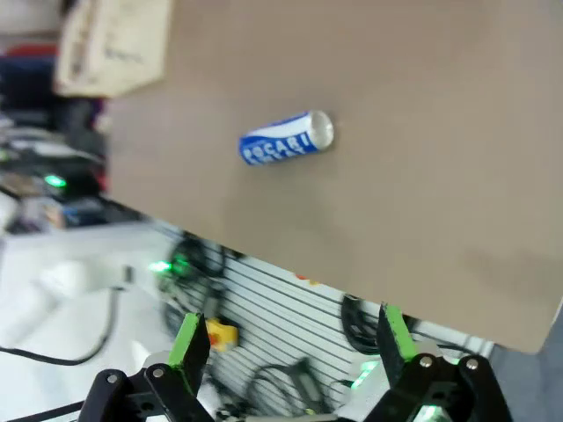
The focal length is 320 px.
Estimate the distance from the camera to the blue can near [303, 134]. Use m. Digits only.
0.383

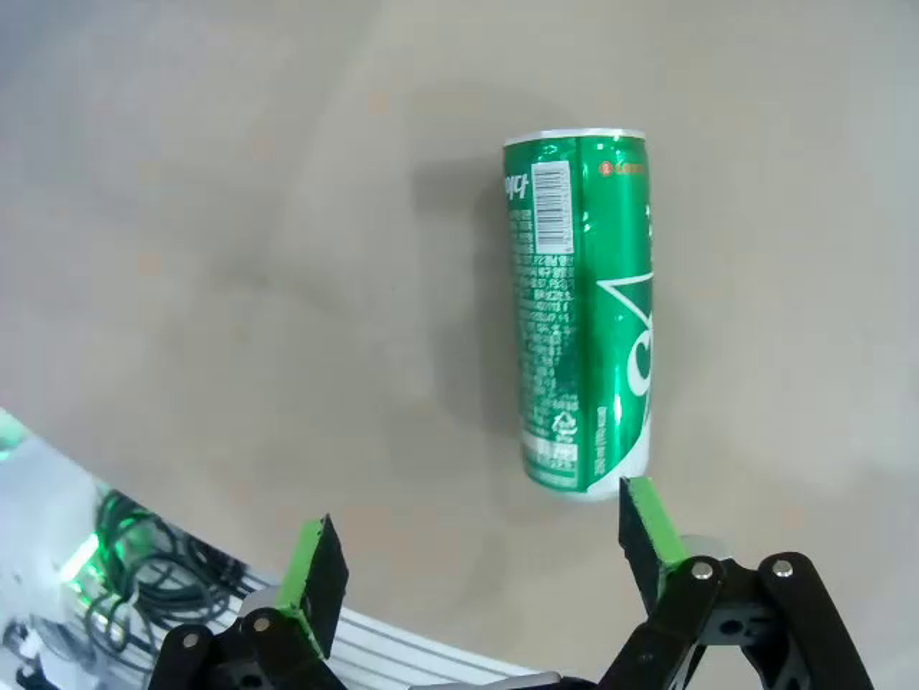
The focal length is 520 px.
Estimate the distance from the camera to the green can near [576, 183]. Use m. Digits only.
0.163

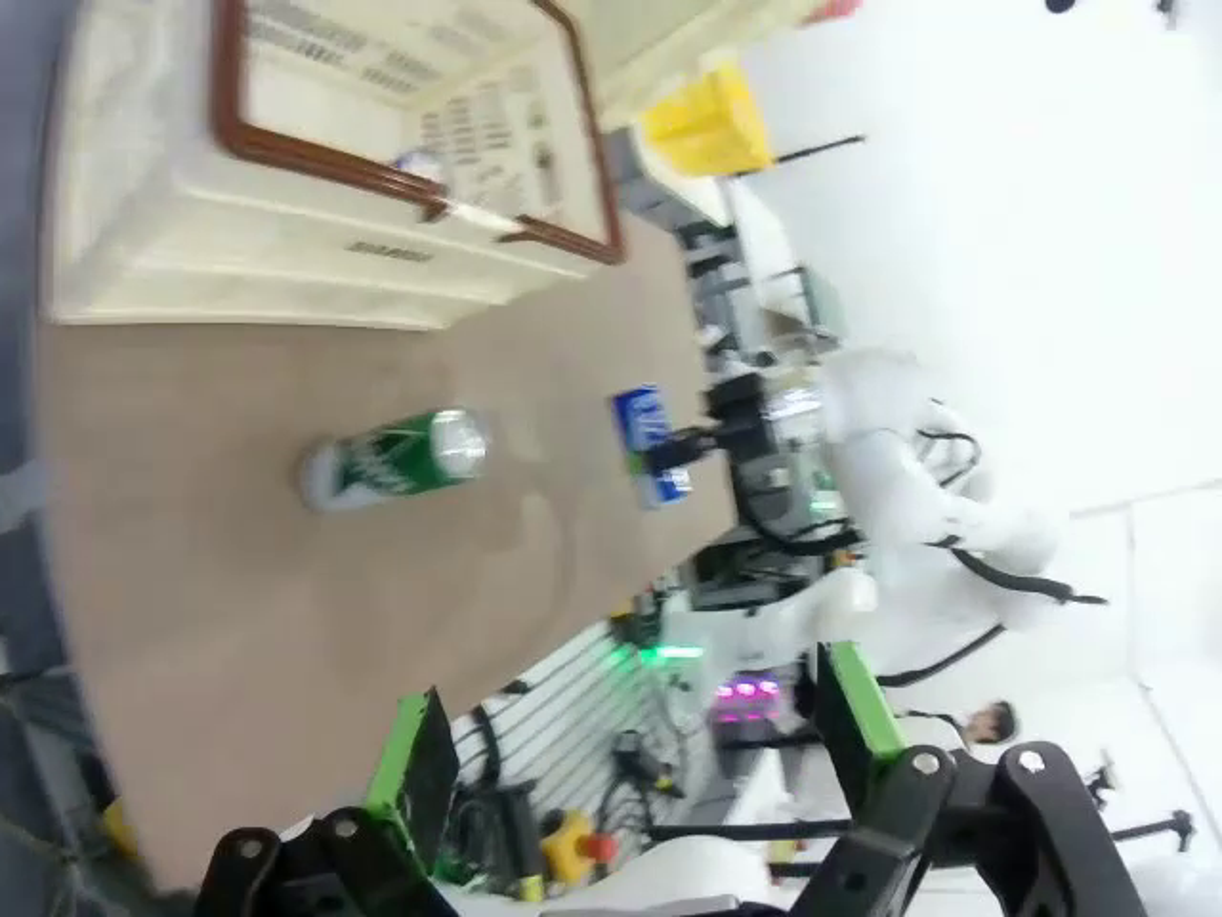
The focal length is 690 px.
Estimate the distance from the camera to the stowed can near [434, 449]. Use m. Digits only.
0.419

